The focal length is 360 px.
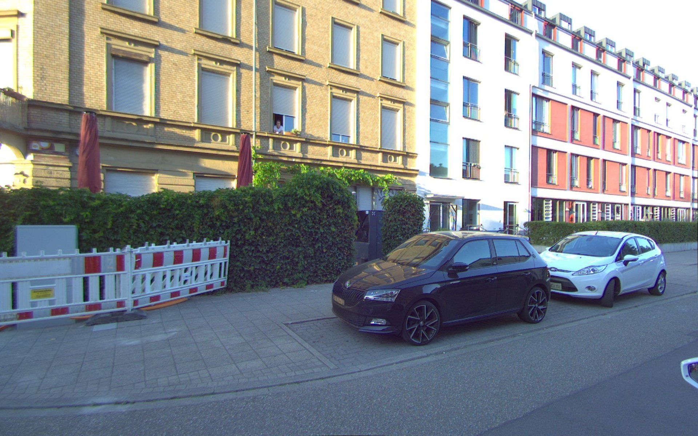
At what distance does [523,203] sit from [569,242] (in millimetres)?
16404

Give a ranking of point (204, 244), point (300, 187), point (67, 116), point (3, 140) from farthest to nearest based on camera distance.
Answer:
point (67, 116)
point (3, 140)
point (300, 187)
point (204, 244)

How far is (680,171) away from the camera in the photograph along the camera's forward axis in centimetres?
3928

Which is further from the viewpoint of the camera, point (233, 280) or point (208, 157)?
point (208, 157)

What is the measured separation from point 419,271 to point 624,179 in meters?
36.5

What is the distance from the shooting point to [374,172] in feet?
60.2

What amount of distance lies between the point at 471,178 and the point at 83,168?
62.6ft

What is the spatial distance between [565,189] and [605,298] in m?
23.4

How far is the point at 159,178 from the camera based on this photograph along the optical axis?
1326 centimetres

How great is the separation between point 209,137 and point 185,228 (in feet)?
26.0

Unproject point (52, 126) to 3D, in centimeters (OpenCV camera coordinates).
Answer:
(-964, -290, 1153)

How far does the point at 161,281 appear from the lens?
6428mm

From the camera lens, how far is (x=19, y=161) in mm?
11368

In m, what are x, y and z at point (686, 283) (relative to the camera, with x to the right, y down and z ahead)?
(9.25, 1.66, 9.88)

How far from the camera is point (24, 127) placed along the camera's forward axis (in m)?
11.1

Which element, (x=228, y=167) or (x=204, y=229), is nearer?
(x=204, y=229)

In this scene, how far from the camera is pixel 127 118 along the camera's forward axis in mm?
12768

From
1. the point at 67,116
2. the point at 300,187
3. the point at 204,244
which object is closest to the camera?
the point at 204,244

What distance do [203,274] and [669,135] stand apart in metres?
48.5

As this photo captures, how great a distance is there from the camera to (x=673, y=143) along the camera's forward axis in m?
38.4

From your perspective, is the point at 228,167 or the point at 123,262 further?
the point at 228,167

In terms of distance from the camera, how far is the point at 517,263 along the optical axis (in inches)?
234

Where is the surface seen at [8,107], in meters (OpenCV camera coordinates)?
(-10.38, -3.30, 10.83)
